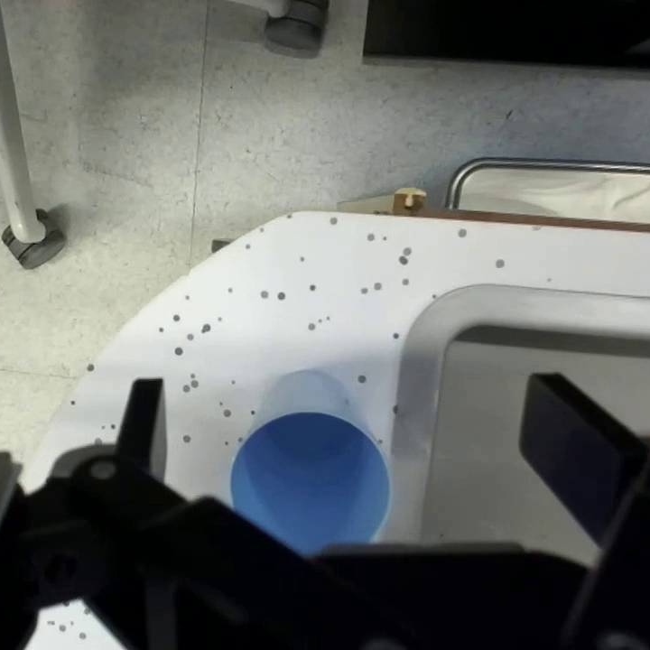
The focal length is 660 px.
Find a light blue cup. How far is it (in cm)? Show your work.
Position in the image: (310, 472)
Edges: (252, 433), (389, 501)
Size in the image = √((389 − 252)² + (501 − 433)²) = 153 px
Real size ≈ 4.3 cm
Depth = focal length × real size ÷ size in the image = 660 × 4.3 ÷ 153 = 18.5 cm
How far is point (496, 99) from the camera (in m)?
0.773
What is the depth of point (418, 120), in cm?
78.8
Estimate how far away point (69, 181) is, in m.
0.860
